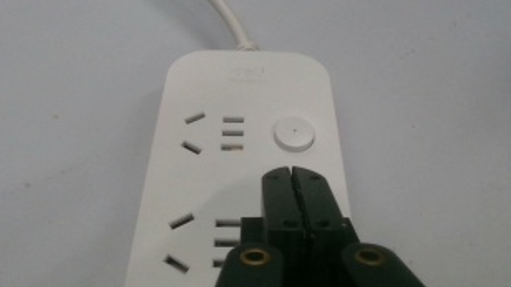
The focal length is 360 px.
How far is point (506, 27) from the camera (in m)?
0.220
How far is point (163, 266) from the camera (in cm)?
10.4
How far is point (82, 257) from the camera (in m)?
0.136
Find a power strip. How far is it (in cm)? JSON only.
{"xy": [248, 121], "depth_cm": 13.4}
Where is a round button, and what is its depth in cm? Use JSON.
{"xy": [294, 131], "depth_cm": 13.0}
